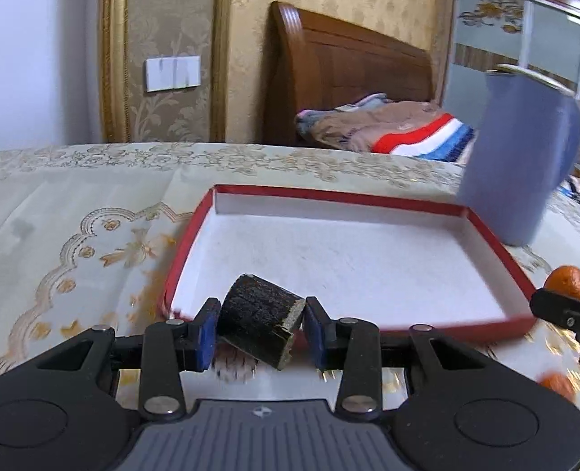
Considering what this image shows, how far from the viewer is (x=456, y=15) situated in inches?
108.64

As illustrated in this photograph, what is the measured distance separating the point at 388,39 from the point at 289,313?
2.007m

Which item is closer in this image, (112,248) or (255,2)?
(112,248)

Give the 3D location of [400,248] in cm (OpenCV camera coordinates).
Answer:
(12.2, 1.4, 36.0)

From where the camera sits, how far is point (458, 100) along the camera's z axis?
316.4 centimetres

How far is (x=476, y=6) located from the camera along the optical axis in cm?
256.4

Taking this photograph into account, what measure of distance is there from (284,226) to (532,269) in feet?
1.090

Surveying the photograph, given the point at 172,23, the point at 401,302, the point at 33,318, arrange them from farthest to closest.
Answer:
1. the point at 172,23
2. the point at 401,302
3. the point at 33,318

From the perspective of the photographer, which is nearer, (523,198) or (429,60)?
(523,198)

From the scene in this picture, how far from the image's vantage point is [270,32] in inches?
42.52

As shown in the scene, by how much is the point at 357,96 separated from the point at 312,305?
1541mm

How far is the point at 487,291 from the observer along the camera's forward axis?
0.309 meters

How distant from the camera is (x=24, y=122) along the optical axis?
0.618 metres

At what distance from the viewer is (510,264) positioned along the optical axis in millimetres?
305

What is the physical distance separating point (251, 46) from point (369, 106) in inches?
25.68

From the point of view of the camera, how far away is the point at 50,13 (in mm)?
537

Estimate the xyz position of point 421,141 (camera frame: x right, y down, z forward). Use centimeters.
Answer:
(53.7, -37.0, 125.2)

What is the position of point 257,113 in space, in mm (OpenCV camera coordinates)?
(-118, -456, 1200)

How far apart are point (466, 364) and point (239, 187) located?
317 millimetres

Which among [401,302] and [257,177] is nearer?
[401,302]

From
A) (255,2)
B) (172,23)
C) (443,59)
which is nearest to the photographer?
(172,23)

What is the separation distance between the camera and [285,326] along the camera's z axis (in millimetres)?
132

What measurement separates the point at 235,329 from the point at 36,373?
0.087 meters
